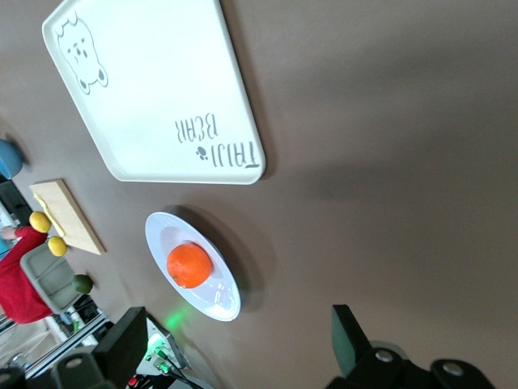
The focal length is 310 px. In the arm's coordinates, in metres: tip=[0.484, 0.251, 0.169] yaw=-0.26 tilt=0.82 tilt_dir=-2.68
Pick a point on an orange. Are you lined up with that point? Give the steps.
Orange: at (189, 265)
Spot straight below the gripper: (371, 172)
Gap right in the image ≈ -0.223 m
Gap up in the image ≈ -0.227 m
Image right, in the arm's axes = (cos(yaw), sin(yaw)) = (cos(-0.26), sin(-0.26)) = (0.966, -0.257)
Image up, in the arm's axes = (-sin(yaw), cos(yaw)) = (0.257, 0.966)
Move = gap right × image right + gap up × image up = -0.223 × (0.966, -0.257) + (-0.227) × (0.257, 0.966) = (-0.274, -0.162) m
Goal = tip + move = (0.484, 0.251) + (-0.274, -0.162) = (0.210, 0.089) m
Distance to move = √((-0.274)² + (-0.162)²) = 0.318 m
Lined up (within 0.02 m)? 0.318 ≥ 0.02, so no
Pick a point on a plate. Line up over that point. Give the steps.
Plate: at (216, 299)
Spot straight below the gripper: (371, 172)
Gap right in the image ≈ -0.201 m
Gap up in the image ≈ -0.319 m
Image right, in the arm's axes = (cos(yaw), sin(yaw)) = (cos(-0.26), sin(-0.26)) = (0.966, -0.257)
Image up, in the arm's axes = (-sin(yaw), cos(yaw)) = (0.257, 0.966)
Move = gap right × image right + gap up × image up = -0.201 × (0.966, -0.257) + (-0.319) × (0.257, 0.966) = (-0.276, -0.256) m
Goal = tip + move = (0.484, 0.251) + (-0.276, -0.256) = (0.208, -0.005) m
Distance to move = √((-0.276)² + (-0.256)²) = 0.376 m
Lined up before moving (within 0.02 m)? 0.376 ≥ 0.02, so no
